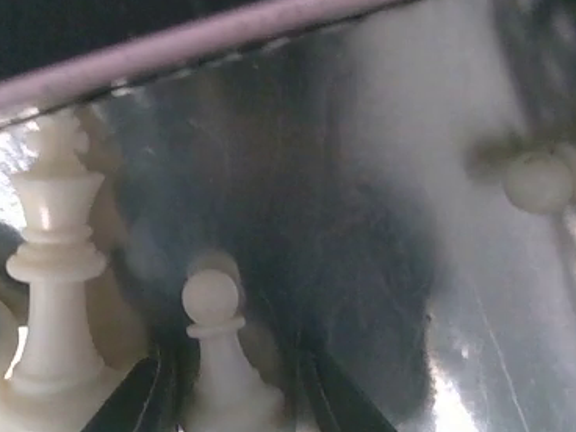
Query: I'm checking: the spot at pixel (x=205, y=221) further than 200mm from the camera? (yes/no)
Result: No
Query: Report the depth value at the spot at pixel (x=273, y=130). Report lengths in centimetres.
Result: 9.1
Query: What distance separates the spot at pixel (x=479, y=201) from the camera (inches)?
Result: 3.7
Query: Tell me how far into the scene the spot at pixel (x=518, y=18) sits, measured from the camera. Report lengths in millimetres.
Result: 88
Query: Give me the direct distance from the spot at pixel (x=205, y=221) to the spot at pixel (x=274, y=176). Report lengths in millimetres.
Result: 13
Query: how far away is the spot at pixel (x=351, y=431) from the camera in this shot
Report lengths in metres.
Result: 0.069
